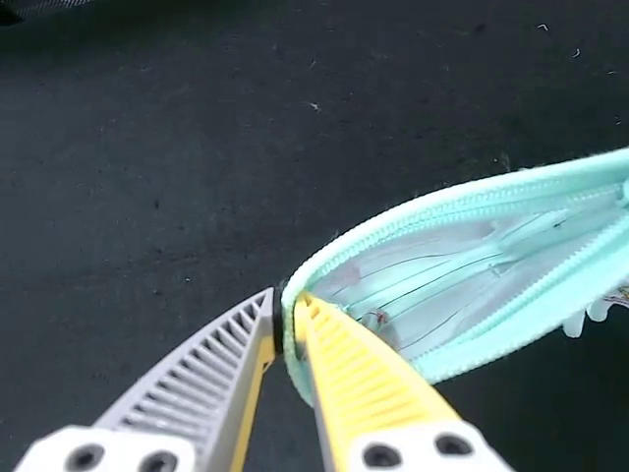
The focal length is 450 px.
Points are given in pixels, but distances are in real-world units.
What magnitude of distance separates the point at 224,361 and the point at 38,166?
32.1 centimetres

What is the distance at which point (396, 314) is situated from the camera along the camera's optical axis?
15.6 cm

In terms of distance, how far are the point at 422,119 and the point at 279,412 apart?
0.222m

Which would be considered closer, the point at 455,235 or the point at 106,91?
the point at 455,235

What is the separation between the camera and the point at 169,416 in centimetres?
8.6

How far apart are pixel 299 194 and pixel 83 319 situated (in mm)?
178

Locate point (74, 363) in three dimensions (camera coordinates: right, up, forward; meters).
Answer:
(-0.161, -0.093, 0.315)

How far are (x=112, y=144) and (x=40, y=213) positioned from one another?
7.6cm

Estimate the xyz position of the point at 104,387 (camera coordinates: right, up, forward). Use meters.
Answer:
(-0.137, -0.108, 0.309)

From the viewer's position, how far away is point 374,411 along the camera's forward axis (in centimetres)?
8.6

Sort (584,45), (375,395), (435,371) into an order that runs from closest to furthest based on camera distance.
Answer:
(375,395), (435,371), (584,45)

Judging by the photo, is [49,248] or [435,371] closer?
[435,371]

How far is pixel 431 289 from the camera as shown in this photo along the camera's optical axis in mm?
155

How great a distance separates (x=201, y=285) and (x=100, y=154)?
0.131m

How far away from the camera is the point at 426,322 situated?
15.5cm

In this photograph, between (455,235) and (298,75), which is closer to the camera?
(455,235)

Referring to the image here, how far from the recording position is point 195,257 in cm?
31.8

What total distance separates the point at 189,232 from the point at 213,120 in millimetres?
87

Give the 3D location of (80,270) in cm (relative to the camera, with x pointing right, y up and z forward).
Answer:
(-16.3, -2.9, 32.8)

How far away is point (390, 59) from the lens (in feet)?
1.072

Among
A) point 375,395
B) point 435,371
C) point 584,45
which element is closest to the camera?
point 375,395

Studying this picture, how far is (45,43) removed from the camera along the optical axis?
371 millimetres

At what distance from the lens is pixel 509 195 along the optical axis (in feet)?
0.472
